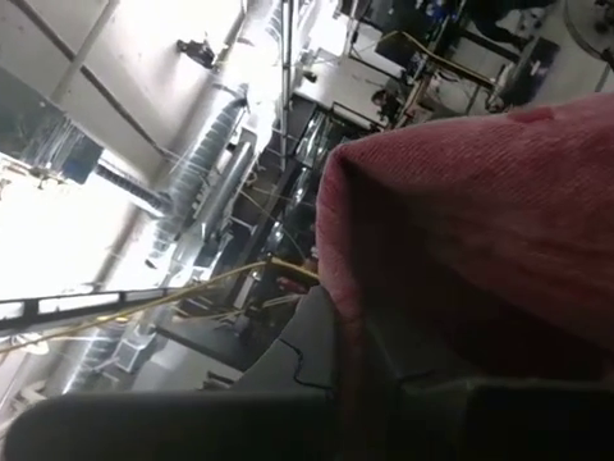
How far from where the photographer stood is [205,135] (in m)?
4.65

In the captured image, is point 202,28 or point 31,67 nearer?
point 31,67

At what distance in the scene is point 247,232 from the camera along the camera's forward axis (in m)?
6.31

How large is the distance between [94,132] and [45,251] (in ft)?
3.26

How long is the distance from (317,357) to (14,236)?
3.33 metres

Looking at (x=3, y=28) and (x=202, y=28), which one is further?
(x=202, y=28)

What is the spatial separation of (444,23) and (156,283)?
13.520ft

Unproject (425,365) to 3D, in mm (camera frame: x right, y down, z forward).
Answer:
(19, 21, 66)

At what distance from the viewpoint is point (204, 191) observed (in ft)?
17.78

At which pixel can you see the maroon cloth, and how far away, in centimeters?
(344,307), 9.1 centimeters

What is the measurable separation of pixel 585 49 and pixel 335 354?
9.531 ft

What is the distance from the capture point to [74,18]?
8.655ft

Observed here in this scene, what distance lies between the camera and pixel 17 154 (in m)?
2.05

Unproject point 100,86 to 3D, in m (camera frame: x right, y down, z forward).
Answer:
(-1.555, -1.082, 3.076)

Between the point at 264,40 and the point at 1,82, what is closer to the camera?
the point at 1,82

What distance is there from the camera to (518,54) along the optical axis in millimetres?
3945

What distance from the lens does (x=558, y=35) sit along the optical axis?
3647 millimetres

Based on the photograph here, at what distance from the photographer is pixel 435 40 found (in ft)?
13.59
